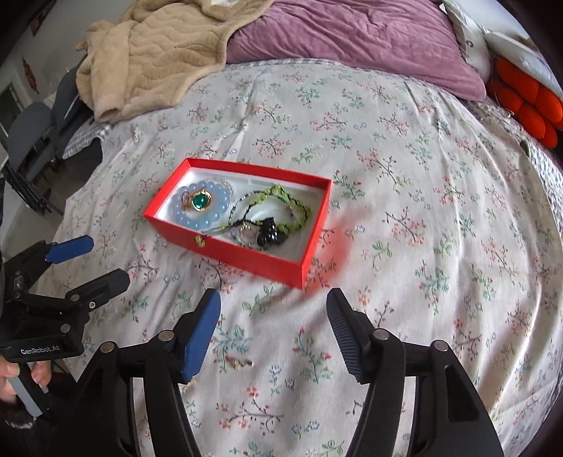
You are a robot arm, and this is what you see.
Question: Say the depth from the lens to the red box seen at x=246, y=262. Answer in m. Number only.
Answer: 0.193

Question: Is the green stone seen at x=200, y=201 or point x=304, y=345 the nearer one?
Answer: point x=304, y=345

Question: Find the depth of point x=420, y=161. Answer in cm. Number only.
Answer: 25.3

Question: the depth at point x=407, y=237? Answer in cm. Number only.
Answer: 20.9

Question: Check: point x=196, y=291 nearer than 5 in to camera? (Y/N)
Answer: N

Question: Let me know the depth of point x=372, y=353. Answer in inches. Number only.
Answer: 2.7

